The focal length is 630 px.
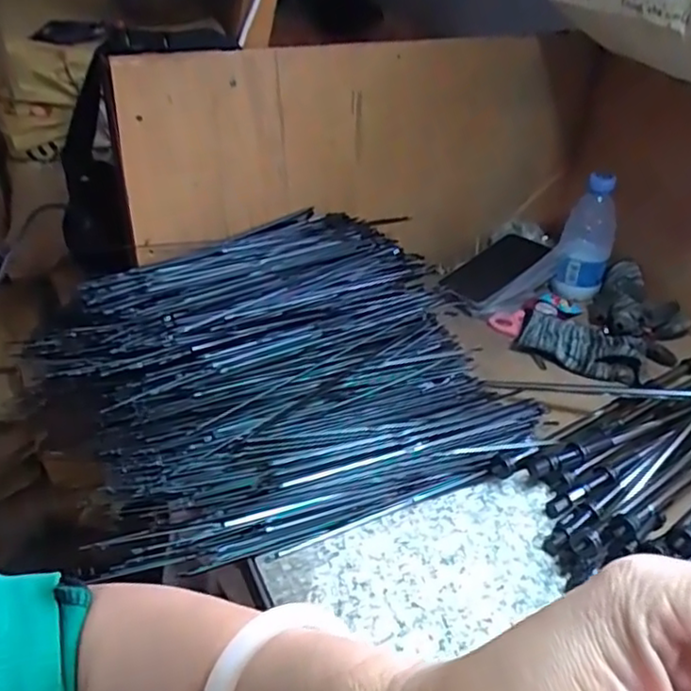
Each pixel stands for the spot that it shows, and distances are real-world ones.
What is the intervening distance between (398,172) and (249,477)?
0.40 metres

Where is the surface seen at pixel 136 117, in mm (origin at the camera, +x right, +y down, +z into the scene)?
(-198, -216, 598)

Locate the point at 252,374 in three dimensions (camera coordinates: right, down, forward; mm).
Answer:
(-84, 26, 571)

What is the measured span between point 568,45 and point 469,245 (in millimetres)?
270

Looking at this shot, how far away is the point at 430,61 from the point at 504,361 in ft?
1.06

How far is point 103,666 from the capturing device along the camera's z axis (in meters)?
0.25

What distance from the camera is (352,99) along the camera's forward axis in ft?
2.15

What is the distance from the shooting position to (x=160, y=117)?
607 mm

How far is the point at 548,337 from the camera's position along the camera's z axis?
0.72 meters

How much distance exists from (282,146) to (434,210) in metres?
0.22

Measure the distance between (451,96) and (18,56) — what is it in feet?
2.46

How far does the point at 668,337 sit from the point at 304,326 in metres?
0.45

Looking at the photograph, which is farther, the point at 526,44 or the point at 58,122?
the point at 58,122

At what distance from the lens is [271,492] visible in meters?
0.49

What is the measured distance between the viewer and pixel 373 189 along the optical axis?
73.0 cm

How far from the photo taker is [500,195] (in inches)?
33.66

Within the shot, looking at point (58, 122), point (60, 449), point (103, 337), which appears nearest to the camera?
point (103, 337)

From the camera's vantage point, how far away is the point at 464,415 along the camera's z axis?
56.4cm

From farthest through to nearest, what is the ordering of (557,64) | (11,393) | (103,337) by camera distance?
(11,393), (557,64), (103,337)

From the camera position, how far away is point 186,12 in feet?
3.18

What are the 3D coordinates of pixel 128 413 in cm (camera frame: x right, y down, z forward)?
(-18.6, 5.8, 54.1)

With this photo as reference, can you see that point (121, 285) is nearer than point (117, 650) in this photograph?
No

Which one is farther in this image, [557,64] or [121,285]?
[557,64]
